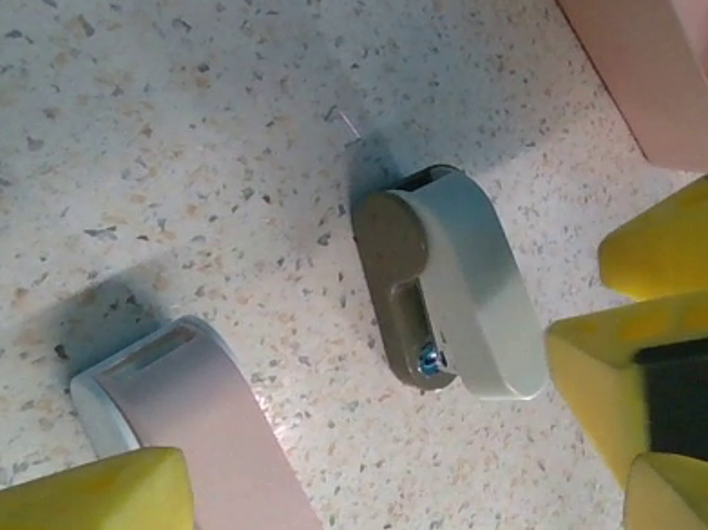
I want to know how far the spot at pixel column 210, row 49 is from the camera. (in centimetres) Format: JSON Answer: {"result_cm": 16.8}
Between the spot at pixel column 8, row 227 and the spot at pixel column 553, row 523, what's closest to the camera? Format: JSON Answer: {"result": "spot at pixel column 8, row 227"}
Distance of the spot at pixel column 556, row 473 from the lens (centimetres)? Format: JSON Answer: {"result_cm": 26.9}
How far off is the spot at pixel column 104, row 122 from whoever took this picture (centimetres)? Format: JSON Answer: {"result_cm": 15.3}
Depth reading at the spot at pixel column 129, row 445 (centimetres)? Format: JSON Answer: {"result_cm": 13.5}
distance camera the spot at pixel column 19, row 331
(in centimetres) Format: JSON Answer: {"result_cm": 14.6}
